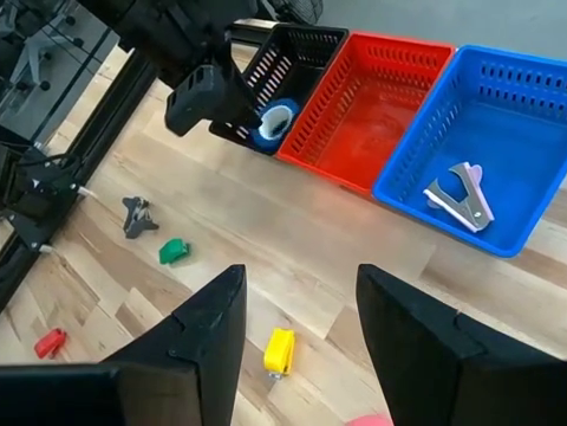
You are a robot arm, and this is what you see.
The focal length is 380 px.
Prompt: When laying out callouts, which side of the stapler remover at <471, 210>, right or left, is farther from the gripper?
Response: right

Prompt: As a diptych made by cutting this image in two, which panel shows the stapler remover at <471, 210>, left or right?
Response: right

